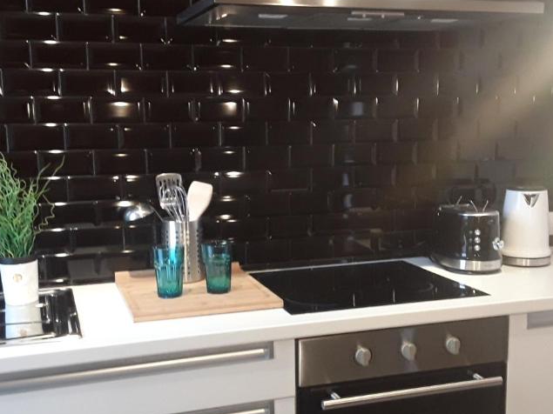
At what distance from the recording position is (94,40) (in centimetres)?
216

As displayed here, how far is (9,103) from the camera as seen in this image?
210 cm

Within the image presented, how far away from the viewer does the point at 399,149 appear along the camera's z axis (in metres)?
2.49

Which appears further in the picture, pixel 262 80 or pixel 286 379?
pixel 262 80

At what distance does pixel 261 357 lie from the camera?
1.79 meters

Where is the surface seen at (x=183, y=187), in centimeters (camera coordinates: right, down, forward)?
(-29, -6, 230)

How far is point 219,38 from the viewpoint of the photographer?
2273 millimetres

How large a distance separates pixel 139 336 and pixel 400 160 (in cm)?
117

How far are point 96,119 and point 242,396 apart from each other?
0.94m

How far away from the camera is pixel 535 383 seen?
6.65 feet

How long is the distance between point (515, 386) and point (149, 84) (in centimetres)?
137

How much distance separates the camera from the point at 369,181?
8.12 feet

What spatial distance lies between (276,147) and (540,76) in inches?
39.9

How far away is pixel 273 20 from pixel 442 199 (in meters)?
0.89

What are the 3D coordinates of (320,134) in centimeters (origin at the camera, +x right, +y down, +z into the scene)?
(15, -24, 241)

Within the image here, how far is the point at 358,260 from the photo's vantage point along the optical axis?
249cm

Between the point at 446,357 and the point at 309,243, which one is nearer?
the point at 446,357

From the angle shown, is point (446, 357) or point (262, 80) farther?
point (262, 80)

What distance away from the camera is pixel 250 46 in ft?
7.57

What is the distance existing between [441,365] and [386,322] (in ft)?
0.70

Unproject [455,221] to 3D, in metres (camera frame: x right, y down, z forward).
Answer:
(0.56, 0.04, 2.28)
